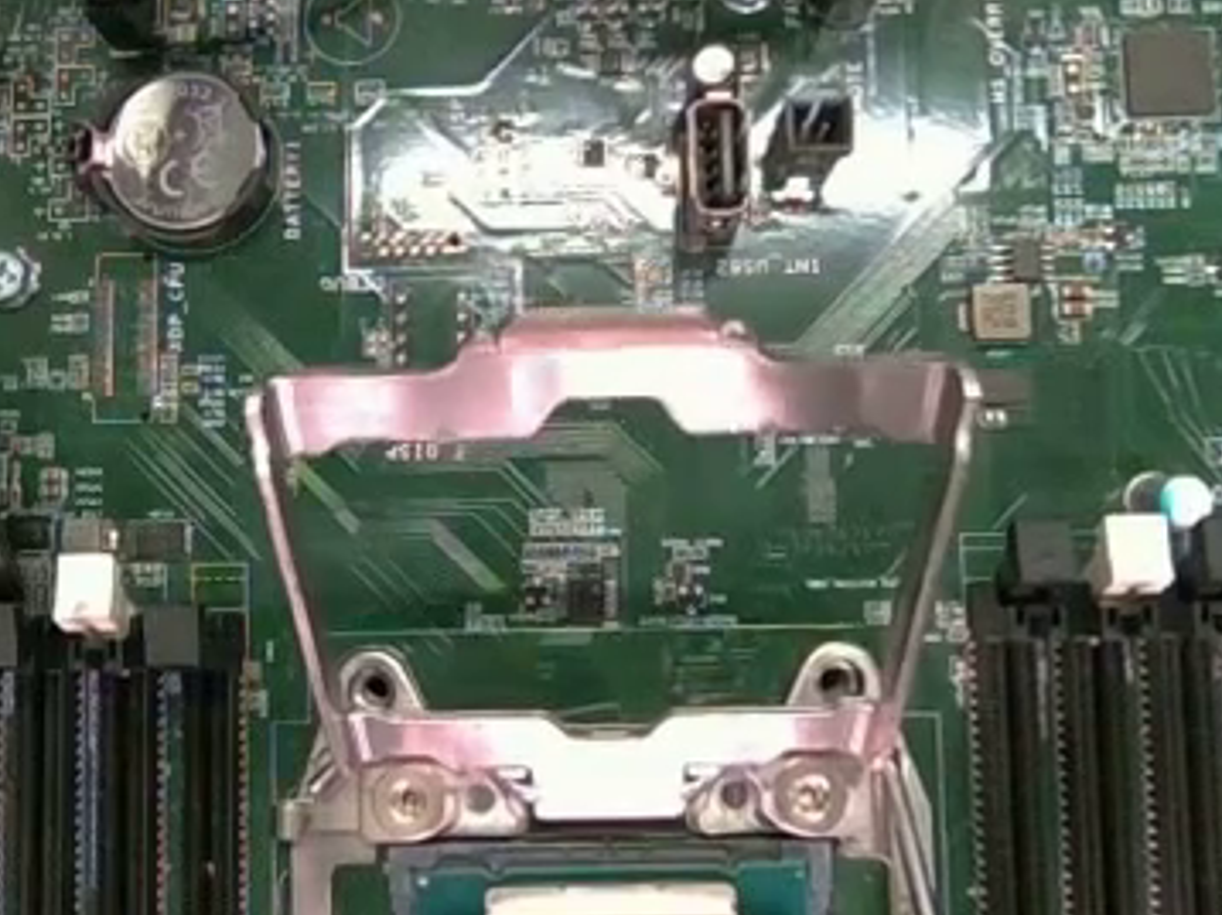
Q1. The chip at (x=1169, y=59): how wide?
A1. My estimate is 0.4 in.

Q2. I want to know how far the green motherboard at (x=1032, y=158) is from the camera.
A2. I'd say 6.6 in.

